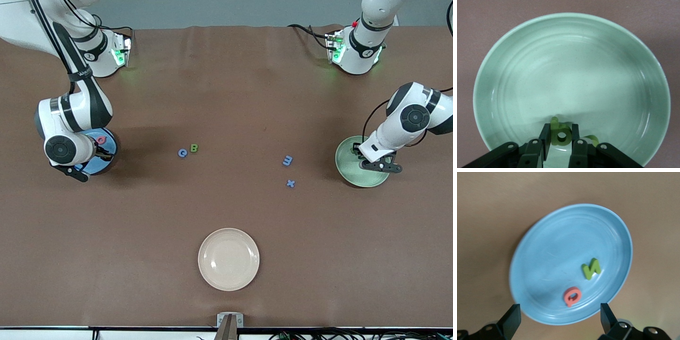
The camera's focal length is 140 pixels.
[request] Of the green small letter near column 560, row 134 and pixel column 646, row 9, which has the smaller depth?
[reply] pixel column 646, row 9
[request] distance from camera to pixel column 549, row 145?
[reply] about 14.8 cm
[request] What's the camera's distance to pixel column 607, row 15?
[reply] about 13.6 cm
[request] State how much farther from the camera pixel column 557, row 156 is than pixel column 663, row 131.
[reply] about 4.5 cm
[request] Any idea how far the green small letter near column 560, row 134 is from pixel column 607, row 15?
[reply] about 13.8 cm
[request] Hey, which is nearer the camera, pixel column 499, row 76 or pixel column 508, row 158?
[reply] pixel column 508, row 158
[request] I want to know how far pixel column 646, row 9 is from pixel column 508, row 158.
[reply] about 18.0 cm
